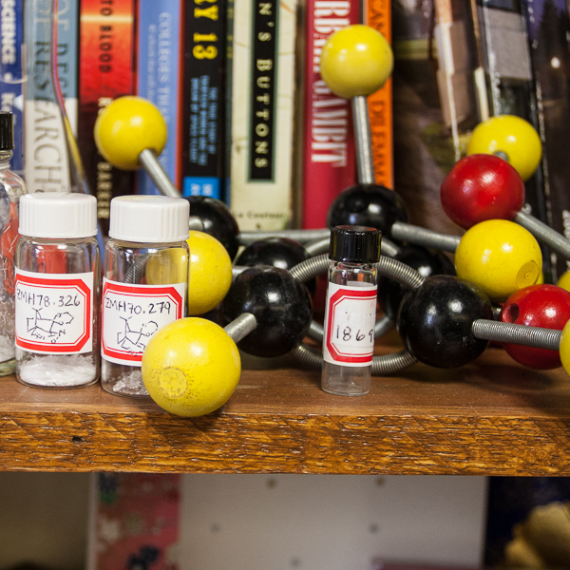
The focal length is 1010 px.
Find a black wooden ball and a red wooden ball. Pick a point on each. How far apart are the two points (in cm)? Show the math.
Black wooden ball: pixel (443, 321), depth ~ 32.7 cm
Red wooden ball: pixel (541, 315), depth ~ 32.7 cm
Gap across the image ~ 3.2 cm
Depth gap = 32.7 - 32.7 = 0.0 cm
Straight-line distance = sqrt(gap across the image**2 + depth gap**2) = sqrt(3.2**2 + 0.0**2) = 3.2 cm
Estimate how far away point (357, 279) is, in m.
0.33
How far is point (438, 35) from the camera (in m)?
0.41
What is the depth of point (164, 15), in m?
0.40
